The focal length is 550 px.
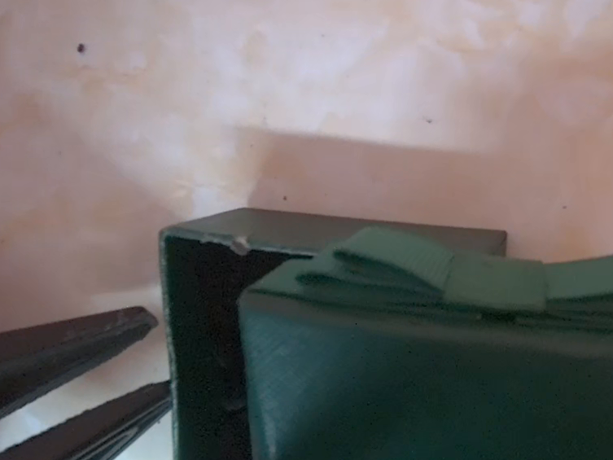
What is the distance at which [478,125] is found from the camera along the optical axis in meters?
0.14

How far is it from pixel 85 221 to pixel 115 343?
0.151 ft

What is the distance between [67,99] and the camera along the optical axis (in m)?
0.20

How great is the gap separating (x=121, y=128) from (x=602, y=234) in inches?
5.77

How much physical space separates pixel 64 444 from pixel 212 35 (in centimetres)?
10.4

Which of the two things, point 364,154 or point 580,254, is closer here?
point 580,254

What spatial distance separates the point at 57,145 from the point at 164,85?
0.04 m

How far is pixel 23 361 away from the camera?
0.16 meters

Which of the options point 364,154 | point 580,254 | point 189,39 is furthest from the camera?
point 189,39

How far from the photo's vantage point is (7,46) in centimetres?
20.9

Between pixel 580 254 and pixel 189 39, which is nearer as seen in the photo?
pixel 580 254

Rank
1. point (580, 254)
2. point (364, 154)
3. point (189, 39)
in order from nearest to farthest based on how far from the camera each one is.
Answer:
1. point (580, 254)
2. point (364, 154)
3. point (189, 39)

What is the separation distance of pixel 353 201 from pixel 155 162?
0.215 ft

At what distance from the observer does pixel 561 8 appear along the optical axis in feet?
0.39

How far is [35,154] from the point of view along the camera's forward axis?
0.21m

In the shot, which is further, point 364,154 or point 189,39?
point 189,39

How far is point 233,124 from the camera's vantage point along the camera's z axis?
17.2cm

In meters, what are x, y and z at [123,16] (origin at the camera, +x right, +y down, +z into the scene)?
(-0.050, -0.059, 0.184)

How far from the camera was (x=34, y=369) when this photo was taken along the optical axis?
0.548 feet

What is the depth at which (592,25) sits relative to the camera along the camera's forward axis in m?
0.12

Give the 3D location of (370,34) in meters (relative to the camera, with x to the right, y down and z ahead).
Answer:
(0.018, -0.049, 0.146)

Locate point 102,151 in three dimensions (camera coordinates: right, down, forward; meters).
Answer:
(-0.059, -0.023, 0.198)
